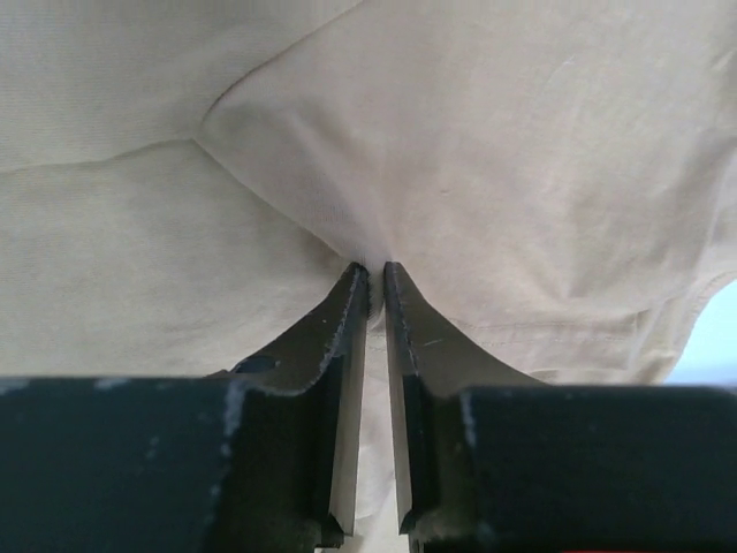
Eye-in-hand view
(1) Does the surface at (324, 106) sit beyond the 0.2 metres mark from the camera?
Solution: No
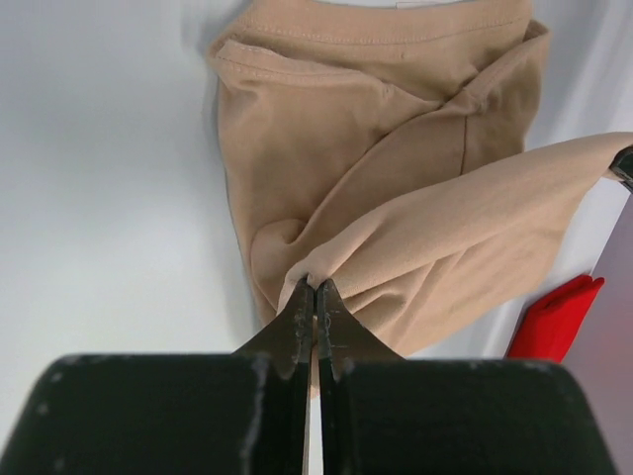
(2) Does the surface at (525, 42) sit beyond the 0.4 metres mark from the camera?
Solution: No
